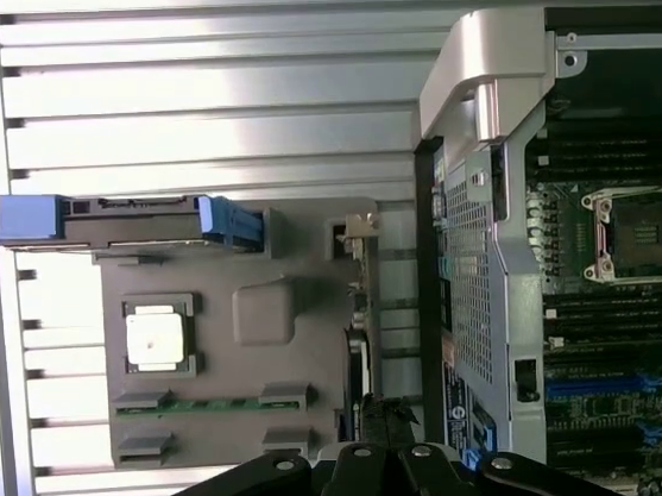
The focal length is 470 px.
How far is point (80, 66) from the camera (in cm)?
36.7
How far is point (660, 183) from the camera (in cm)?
36.1
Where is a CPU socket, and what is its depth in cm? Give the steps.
Position in the image: (651, 230)
Endpoints: (648, 186), (651, 281)
Apparent size = sqrt((651 - 648)^2 + (281 - 186)^2) = 95 px
Real size ≈ 7.4 cm
Depth = focal length * real size / apparent size = 470 * 7.4 / 95 = 36.6 cm
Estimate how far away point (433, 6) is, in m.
0.369
